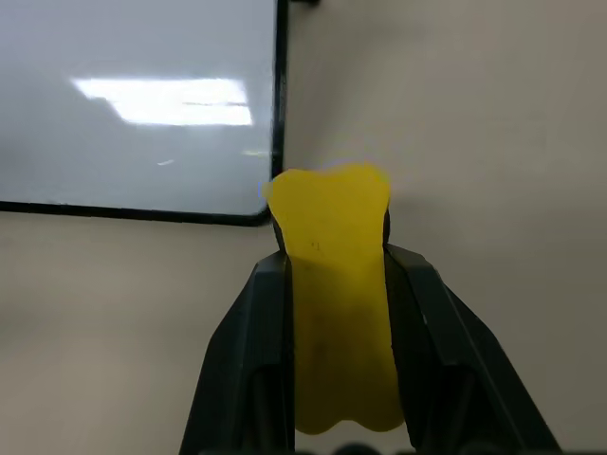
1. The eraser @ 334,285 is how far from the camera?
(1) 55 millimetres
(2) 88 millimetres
2
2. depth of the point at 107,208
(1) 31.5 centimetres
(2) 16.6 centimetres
2
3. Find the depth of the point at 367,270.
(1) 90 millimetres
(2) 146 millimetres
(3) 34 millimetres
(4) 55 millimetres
1
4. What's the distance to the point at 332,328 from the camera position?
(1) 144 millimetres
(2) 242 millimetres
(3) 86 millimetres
3
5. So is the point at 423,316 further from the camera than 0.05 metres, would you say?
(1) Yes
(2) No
1
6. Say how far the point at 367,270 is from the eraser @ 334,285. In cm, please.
0.9 centimetres
